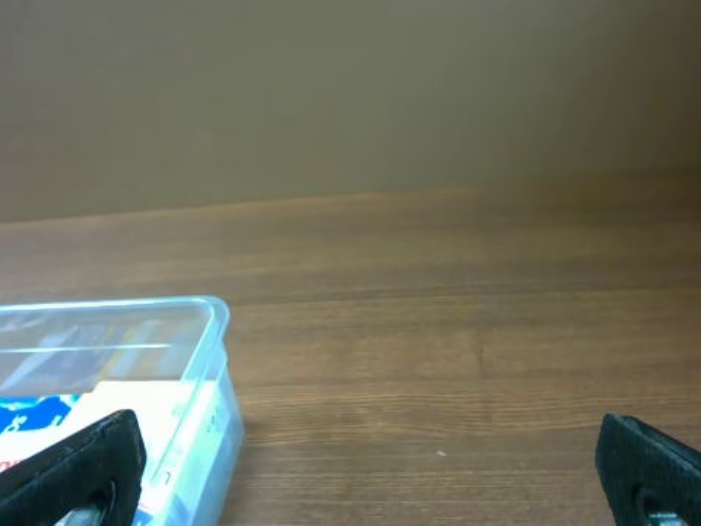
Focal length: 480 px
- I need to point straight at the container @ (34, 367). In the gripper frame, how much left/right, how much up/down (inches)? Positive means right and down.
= [-9.2, 4.8]
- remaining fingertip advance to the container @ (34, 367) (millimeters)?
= 181
